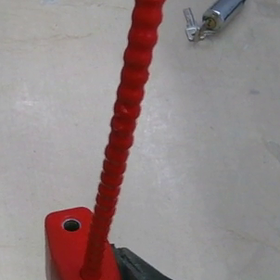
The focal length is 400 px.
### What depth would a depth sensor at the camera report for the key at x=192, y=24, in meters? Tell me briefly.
Close to 0.455 m.

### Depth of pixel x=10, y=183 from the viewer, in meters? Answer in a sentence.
The depth is 0.347 m.

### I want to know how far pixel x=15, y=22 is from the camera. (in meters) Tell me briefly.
Estimated at 0.410 m.

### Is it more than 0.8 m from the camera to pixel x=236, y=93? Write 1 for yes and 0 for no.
0

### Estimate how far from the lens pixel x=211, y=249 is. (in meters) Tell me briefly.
Maybe 0.368 m.

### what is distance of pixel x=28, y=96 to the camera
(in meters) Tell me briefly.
Maybe 0.382 m.

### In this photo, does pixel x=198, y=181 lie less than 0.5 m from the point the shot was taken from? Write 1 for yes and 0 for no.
1

